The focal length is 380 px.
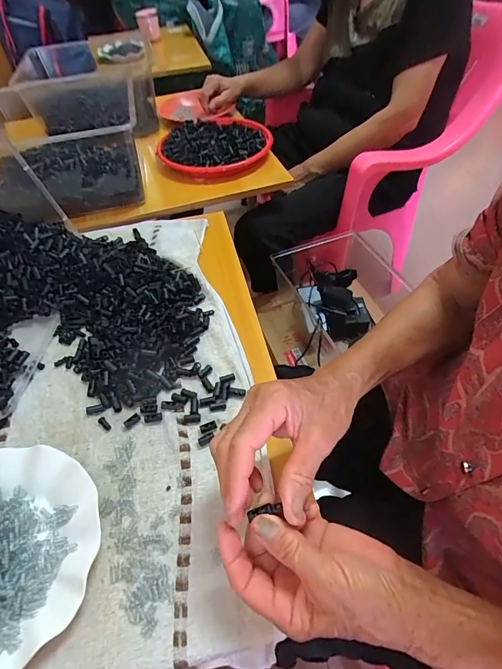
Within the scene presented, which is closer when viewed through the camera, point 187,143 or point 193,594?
point 193,594

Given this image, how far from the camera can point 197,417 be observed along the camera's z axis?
41.4 cm

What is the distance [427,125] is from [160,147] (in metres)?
0.58

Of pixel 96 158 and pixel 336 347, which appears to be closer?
pixel 96 158

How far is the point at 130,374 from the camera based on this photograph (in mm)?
436

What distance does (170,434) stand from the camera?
1.332ft

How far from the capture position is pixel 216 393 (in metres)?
0.43

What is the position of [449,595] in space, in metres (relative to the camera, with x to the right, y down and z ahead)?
(0.137, 0.180, 0.259)

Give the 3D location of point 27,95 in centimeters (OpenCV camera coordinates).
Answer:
(-47.2, -50.5, 79.3)

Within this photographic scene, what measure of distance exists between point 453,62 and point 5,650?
1.12 meters

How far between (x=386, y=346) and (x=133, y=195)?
21.45 inches

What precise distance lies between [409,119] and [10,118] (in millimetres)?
902

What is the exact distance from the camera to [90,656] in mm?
294

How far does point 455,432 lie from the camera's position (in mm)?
319

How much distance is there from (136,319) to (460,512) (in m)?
0.40

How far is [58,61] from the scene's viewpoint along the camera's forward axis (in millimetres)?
1078

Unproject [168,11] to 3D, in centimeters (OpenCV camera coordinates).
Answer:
(-36.1, -140.6, 163.9)

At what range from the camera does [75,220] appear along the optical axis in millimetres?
676

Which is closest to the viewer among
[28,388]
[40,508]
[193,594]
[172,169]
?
[193,594]

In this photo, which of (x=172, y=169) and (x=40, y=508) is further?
(x=172, y=169)

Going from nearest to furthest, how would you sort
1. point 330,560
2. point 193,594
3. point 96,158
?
point 330,560 → point 193,594 → point 96,158

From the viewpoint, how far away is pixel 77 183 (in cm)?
65.3

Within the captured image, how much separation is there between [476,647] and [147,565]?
0.25 meters
